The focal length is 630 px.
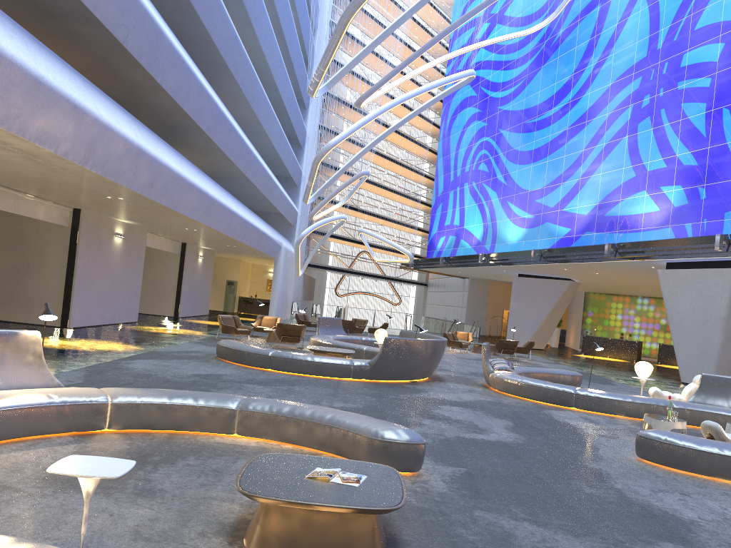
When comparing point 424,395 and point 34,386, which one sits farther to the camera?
point 424,395

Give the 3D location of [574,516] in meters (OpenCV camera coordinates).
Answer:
(1.84, 1.95, 5.58)

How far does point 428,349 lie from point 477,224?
24.2 m

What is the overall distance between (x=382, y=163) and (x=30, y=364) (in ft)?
169

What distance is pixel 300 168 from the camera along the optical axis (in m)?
38.7

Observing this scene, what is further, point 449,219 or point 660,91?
point 449,219

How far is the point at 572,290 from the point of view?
35.0 metres

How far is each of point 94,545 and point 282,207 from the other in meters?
31.3

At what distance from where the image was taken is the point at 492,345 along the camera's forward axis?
2496cm

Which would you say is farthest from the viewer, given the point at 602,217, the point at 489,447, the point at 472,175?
the point at 472,175

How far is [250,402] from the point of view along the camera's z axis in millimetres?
7175

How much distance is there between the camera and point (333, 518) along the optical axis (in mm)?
4166

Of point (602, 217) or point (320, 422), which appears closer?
point (320, 422)

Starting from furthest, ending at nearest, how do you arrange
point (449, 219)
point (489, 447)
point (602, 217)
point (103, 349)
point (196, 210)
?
point (449, 219) > point (602, 217) > point (196, 210) > point (103, 349) > point (489, 447)

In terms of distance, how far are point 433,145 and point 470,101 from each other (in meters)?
22.0

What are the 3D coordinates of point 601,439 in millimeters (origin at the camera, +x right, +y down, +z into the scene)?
(3543, 2157, 9501)

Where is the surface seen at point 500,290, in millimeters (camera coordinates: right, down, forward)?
(10643, -381, 49779)

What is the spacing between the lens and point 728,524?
5818mm

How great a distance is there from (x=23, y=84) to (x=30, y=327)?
10789mm

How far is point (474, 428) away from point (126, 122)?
342 inches

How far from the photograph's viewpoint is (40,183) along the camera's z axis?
13.5m

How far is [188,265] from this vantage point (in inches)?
1159

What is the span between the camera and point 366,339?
21760 mm
